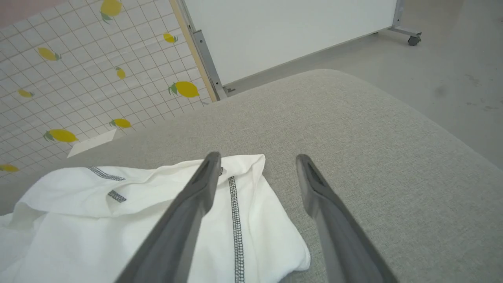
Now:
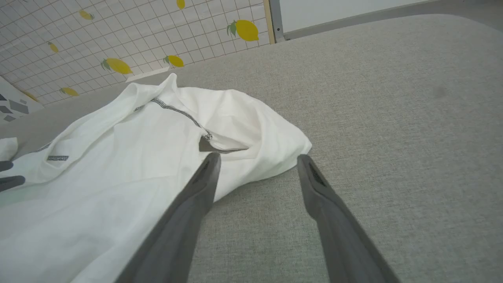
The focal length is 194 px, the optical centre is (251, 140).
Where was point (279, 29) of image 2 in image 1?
[217, 83]
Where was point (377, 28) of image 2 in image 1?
[269, 90]
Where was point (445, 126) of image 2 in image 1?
hidden
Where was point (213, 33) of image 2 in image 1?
[156, 94]
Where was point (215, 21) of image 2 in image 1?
[156, 85]
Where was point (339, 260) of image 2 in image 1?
on the gripper
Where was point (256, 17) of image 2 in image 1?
[193, 78]
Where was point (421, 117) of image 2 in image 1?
[287, 159]
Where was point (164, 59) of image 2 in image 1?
[110, 122]
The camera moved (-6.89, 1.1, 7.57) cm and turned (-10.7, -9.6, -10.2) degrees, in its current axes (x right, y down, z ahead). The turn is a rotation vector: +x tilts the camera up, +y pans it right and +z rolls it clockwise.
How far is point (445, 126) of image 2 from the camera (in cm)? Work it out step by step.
Same point in image 1: hidden, so can't triangulate
Depth by eye ≈ 16.7 cm
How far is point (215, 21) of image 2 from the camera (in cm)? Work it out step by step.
Same point in image 1: (156, 85)
Lens distortion: small
Without the rotation = (156, 85) rotated by (10.7, 9.6, 10.2) degrees = (202, 34)
Shift in x = 202 − 215 = -13 px
Pixels from centre = 202 − 251 = -49 px
Depth = (focal length × move right − pixels from centre × move ahead) ÷ shift = (194 × (-6.89) − (-49) × 7.57) ÷ (-13) = (-1336.66 − (-370.93)) ÷ (-13) = -965.73 ÷ (-13) = 74.3 cm
